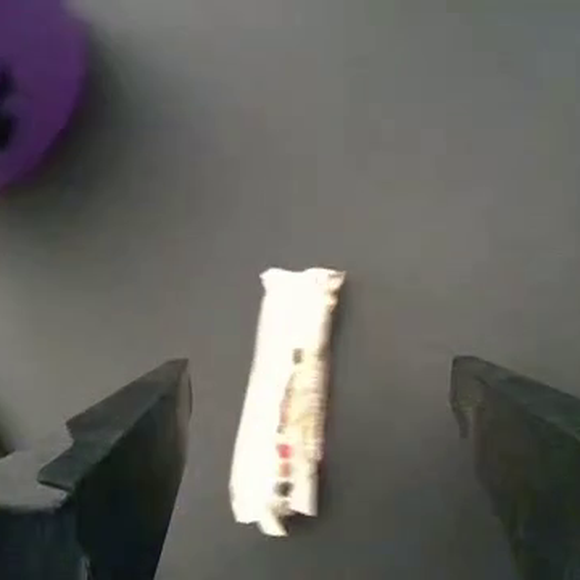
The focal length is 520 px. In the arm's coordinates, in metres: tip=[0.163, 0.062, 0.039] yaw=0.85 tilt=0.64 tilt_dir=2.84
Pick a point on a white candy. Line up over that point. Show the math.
White candy: pixel (290, 398)
Spot straight below the gripper: (356, 395)
Gap right in the picture ≈ -0.016 m
Gap up in the picture ≈ -0.001 m
Picture right, in the arm's axes = (cos(yaw), sin(yaw)) = (cos(0.85), sin(0.85)) = (0.660, 0.751)
Picture up, in the arm's axes = (-sin(yaw), cos(yaw)) = (-0.751, 0.660)
Move = gap right × picture right + gap up × picture up = -0.016 × (0.660, 0.751) + (-0.001) × (-0.751, 0.660) = (-0.010, -0.013) m
New position = tip + move = (0.163, 0.062) + (-0.010, -0.013) = (0.153, 0.049) m
Length of the move = √((-0.010)² + (-0.013)²) = 0.016 m
Lined up to begin with (within 0.02 m)? 0.016 < 0.02, so yes
